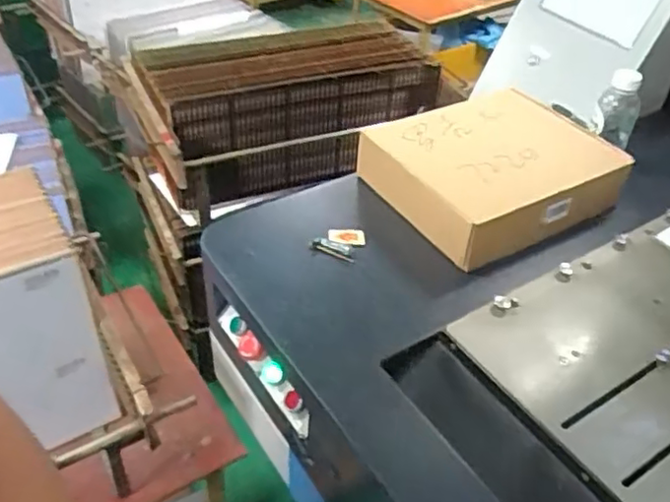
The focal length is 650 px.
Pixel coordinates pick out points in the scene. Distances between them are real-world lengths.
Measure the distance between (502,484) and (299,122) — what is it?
36.28 inches

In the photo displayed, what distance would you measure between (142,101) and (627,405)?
108.3 centimetres

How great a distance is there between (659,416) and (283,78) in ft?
3.295

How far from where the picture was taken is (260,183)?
1.501m

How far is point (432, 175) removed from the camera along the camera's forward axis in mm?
928

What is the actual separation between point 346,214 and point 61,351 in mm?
452

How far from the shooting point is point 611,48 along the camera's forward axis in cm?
120.2

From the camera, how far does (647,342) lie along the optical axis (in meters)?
0.787

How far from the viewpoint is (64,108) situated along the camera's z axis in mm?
2387

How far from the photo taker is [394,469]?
67.4cm

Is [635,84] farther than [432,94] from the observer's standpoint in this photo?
No

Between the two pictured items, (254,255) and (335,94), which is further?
(335,94)

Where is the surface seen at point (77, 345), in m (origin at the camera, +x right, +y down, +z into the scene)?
(-0.360, 0.133, 0.903)

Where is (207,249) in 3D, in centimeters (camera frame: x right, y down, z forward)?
(-17.8, -0.2, 90.4)

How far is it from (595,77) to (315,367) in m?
0.864

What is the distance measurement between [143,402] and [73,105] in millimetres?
1863

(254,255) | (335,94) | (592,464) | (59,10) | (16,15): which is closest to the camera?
(592,464)

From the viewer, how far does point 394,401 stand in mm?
726

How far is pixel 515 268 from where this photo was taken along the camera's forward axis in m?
0.880

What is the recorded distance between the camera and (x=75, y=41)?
7.072 feet

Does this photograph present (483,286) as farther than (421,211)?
No

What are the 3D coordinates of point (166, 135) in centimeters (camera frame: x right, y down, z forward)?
(-32.4, -22.2, 124.2)

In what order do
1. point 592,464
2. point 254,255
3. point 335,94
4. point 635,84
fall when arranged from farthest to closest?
1. point 335,94
2. point 635,84
3. point 254,255
4. point 592,464
